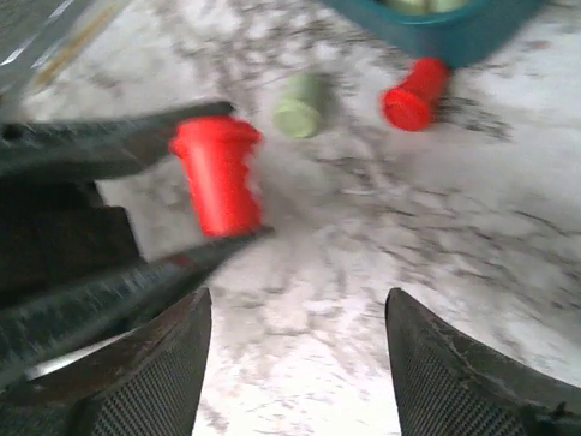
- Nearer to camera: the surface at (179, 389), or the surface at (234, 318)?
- Should be the surface at (179, 389).
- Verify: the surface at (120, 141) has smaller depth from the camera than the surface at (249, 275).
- Yes
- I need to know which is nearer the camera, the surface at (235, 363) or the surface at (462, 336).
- Should be the surface at (462, 336).
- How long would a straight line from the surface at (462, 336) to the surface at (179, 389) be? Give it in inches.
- It comes to 2.7 inches.
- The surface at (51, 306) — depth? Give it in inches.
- Maybe 6.5 inches.
